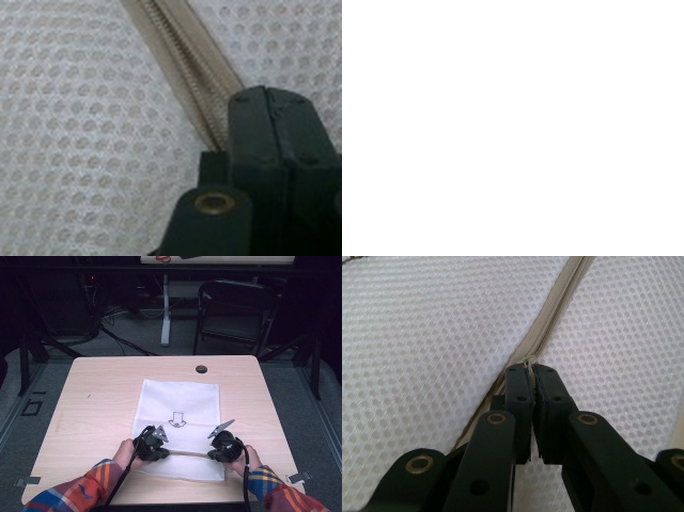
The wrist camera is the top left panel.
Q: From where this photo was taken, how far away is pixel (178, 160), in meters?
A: 0.100 m
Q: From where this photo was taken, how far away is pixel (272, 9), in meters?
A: 0.113 m
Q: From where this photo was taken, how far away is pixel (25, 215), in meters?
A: 0.120 m
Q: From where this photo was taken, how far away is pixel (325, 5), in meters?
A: 0.111 m
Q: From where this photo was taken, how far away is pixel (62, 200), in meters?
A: 0.118 m
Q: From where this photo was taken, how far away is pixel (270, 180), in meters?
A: 0.073 m
